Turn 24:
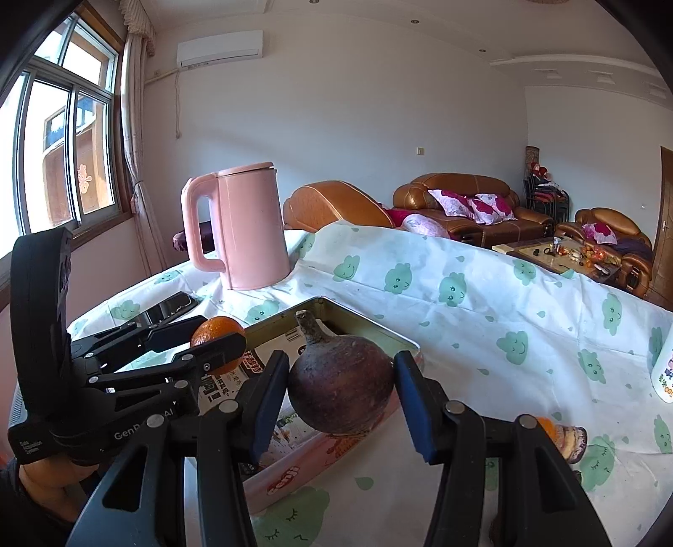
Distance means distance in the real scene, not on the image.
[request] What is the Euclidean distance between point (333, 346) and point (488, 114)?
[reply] 4.15 metres.
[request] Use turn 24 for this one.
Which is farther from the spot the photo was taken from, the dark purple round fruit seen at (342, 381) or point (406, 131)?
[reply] Point (406, 131).
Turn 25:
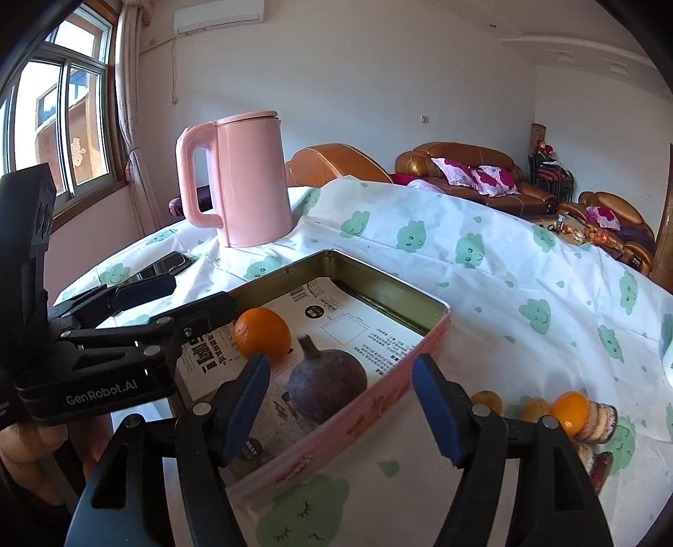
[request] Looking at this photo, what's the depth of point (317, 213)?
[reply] 0.45 metres.
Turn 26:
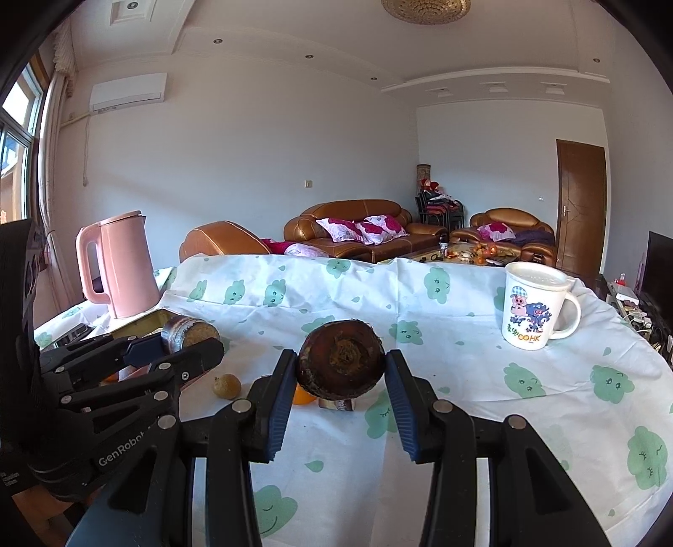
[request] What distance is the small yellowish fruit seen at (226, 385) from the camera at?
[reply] 0.22 metres.
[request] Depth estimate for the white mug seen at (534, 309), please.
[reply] 0.25 metres.
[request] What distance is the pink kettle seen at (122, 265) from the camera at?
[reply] 0.39 metres.
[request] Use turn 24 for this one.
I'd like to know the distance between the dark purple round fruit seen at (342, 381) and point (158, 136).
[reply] 2.60 metres.
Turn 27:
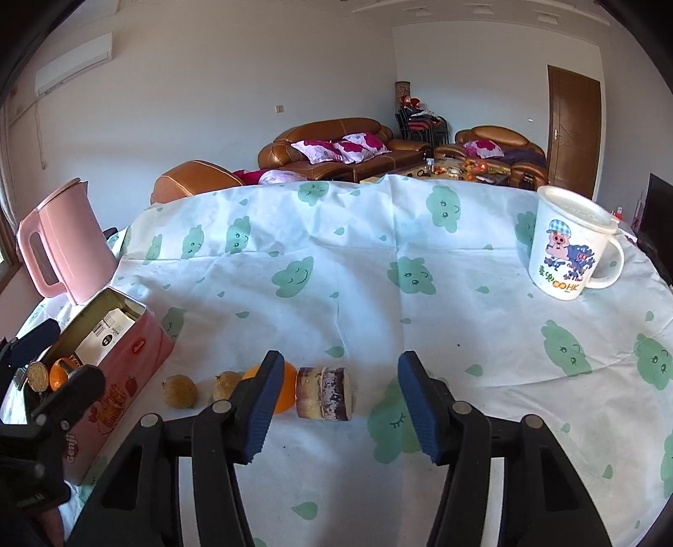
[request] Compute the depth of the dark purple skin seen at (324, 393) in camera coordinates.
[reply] 0.13 metres.
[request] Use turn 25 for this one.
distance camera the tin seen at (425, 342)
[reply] 0.16 metres.
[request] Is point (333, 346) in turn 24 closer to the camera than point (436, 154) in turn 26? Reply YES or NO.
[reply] YES.
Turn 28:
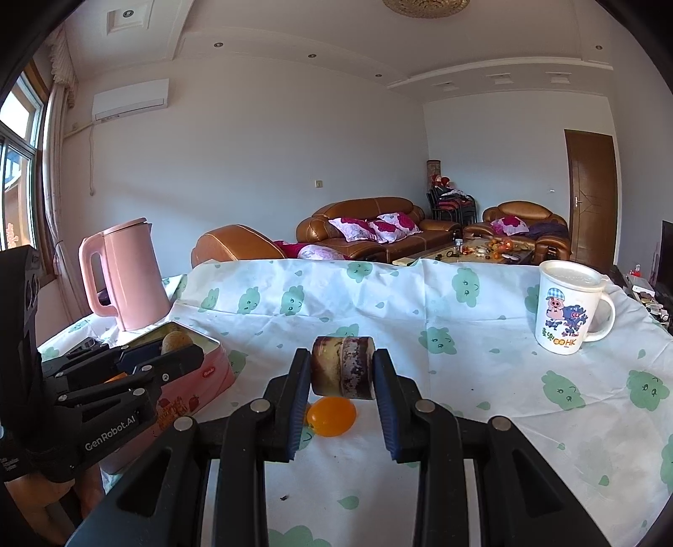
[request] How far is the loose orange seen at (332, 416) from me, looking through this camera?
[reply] 0.18 metres.
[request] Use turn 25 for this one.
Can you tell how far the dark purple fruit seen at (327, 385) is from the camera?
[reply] 0.14 metres.
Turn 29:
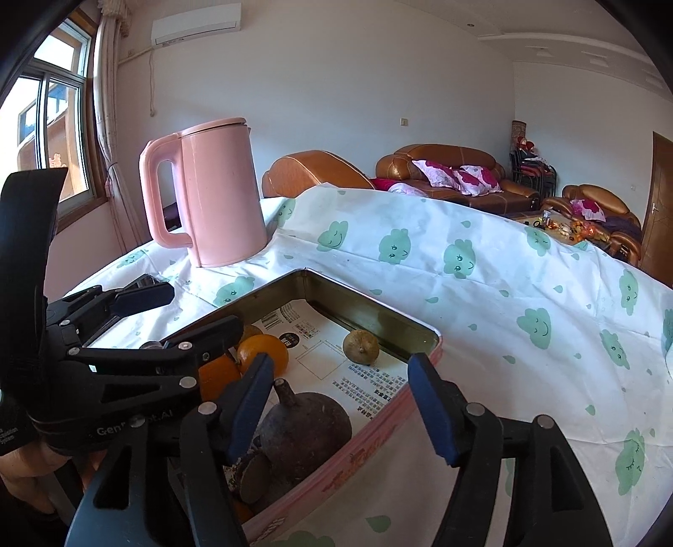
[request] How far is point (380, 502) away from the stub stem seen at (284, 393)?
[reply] 0.09 metres.
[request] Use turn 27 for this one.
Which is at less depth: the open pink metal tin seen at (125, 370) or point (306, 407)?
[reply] Point (306, 407).
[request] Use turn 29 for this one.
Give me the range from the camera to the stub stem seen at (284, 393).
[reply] 0.12 metres.
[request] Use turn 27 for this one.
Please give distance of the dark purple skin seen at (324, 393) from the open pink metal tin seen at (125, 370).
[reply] 0.17 metres.
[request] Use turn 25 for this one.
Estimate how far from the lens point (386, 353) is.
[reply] 0.21 metres.
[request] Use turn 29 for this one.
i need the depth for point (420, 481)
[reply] 0.12 metres.
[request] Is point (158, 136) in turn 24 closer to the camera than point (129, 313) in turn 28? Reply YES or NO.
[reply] NO.
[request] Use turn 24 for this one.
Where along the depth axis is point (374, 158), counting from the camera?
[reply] 2.43 metres.
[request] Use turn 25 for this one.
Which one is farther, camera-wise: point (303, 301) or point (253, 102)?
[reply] Point (253, 102).
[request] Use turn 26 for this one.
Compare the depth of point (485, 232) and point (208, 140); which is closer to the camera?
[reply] Point (208, 140).
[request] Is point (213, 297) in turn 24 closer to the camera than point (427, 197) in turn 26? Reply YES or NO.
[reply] YES.
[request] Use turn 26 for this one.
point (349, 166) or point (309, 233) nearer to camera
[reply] Point (309, 233).
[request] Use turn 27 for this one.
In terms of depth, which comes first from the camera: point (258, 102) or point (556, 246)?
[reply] Point (556, 246).
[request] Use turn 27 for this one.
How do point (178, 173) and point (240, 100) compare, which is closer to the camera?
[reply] Point (178, 173).
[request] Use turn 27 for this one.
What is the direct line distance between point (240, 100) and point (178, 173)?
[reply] 1.53 metres.
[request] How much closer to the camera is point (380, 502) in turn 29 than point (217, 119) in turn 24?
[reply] 1.63 metres.
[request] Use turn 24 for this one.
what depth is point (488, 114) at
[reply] 2.60 metres.
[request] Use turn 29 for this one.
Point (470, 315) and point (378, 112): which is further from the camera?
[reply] Point (378, 112).
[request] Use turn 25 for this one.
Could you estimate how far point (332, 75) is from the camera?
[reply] 1.79 metres.
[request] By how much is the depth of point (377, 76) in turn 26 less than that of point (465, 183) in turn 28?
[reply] 0.94 metres.
